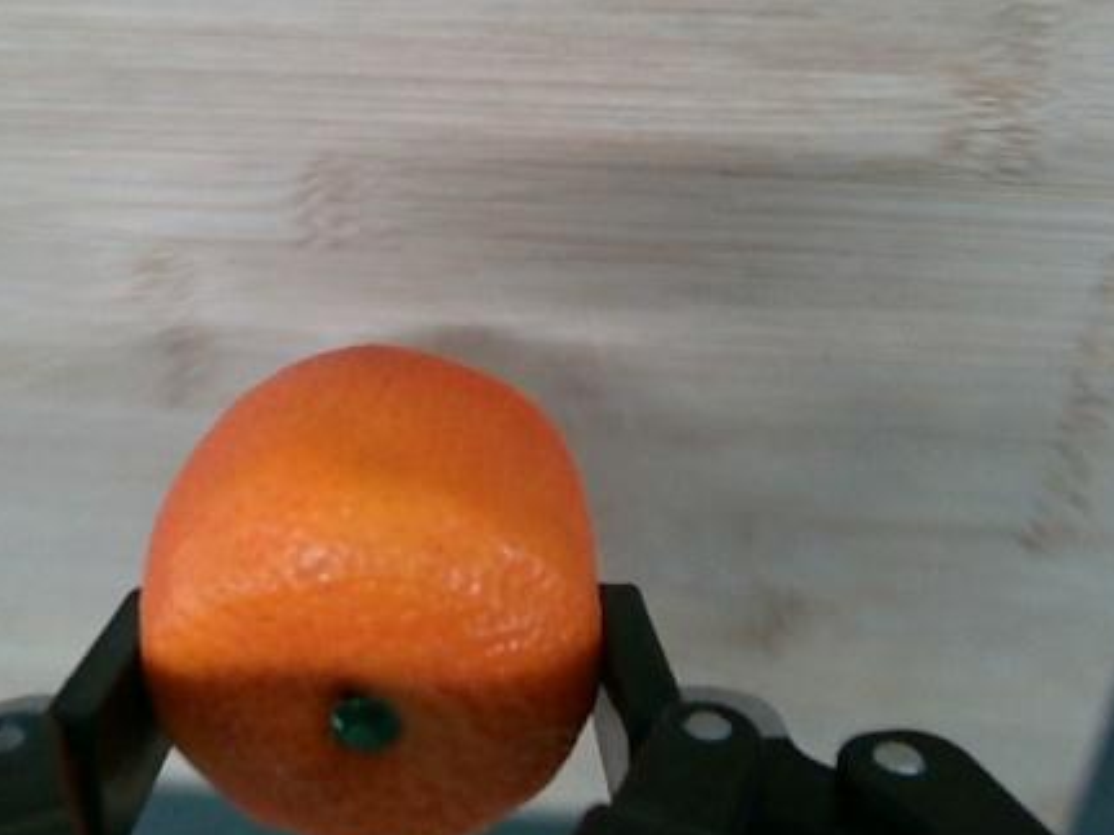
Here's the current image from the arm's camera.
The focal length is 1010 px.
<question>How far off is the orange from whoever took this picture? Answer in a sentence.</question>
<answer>It's roughly 11.9 cm from the lens.</answer>
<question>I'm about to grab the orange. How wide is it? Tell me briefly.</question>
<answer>Probably around 6.2 cm.</answer>
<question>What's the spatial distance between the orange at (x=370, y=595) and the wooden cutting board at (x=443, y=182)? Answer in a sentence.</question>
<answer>The distance is about 9.2 cm.</answer>
